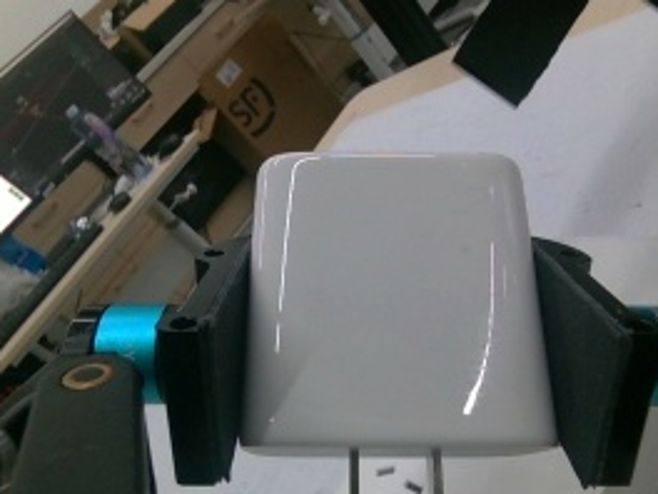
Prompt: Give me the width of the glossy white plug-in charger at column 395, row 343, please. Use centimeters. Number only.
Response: 4.0

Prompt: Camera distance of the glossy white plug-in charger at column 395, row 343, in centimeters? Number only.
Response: 7.3

